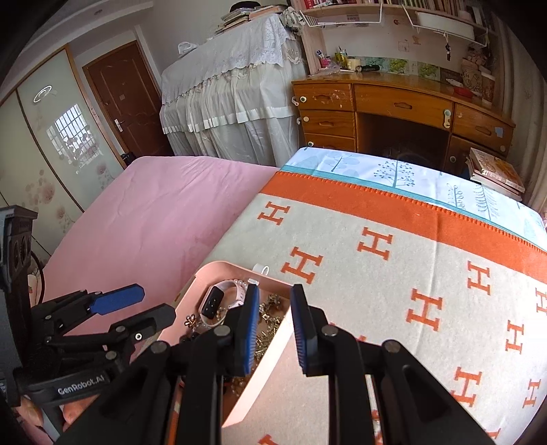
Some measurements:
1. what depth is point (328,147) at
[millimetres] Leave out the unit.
1124
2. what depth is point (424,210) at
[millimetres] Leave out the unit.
274
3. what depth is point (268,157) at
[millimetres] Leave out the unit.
1334
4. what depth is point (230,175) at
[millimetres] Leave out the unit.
728
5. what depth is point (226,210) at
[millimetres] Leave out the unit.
604
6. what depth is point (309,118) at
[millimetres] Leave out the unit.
1041
